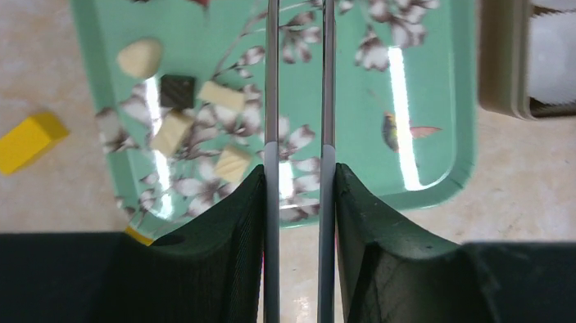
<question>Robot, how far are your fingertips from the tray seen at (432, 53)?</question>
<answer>0.203 metres.</answer>
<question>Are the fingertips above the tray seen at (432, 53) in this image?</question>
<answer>No.</answer>
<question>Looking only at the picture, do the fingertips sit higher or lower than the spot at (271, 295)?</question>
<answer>Higher.</answer>
